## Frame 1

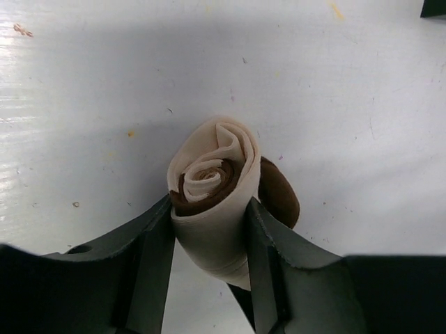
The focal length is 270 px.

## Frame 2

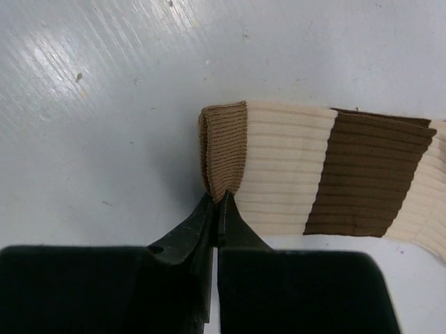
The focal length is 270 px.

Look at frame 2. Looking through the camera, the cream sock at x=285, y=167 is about 15.6 centimetres away.
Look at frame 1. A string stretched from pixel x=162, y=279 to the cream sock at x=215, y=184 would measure 4.9 centimetres.
